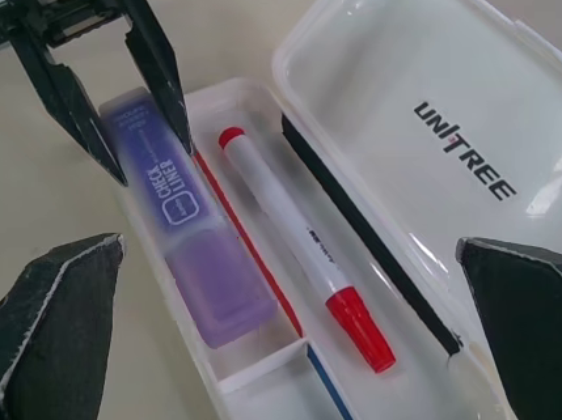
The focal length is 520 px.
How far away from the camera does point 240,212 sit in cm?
23.1

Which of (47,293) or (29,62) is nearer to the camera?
(47,293)

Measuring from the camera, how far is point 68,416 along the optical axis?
71 mm

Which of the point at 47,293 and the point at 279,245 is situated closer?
the point at 47,293

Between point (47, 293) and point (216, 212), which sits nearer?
point (47, 293)

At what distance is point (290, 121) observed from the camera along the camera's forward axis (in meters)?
0.246

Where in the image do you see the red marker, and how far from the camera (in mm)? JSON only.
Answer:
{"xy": [292, 238], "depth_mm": 218}

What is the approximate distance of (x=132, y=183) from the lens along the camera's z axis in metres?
0.203

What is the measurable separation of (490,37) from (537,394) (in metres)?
0.157

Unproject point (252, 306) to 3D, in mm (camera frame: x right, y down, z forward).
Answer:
(-10, 35, 190)

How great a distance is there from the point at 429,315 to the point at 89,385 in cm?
15.0

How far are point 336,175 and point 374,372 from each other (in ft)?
0.272

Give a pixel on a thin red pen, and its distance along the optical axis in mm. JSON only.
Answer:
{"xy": [267, 280], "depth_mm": 205}

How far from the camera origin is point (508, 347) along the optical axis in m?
0.088

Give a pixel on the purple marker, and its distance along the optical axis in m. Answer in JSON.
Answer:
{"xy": [184, 221], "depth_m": 0.195}

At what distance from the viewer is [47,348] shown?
0.066m

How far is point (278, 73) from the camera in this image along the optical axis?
255 mm

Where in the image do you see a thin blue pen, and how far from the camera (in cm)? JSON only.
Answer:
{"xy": [345, 418], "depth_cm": 18.5}

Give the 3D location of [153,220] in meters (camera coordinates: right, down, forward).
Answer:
(-0.048, 0.004, 0.197)

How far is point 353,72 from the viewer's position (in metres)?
0.235

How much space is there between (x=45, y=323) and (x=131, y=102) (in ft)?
0.530
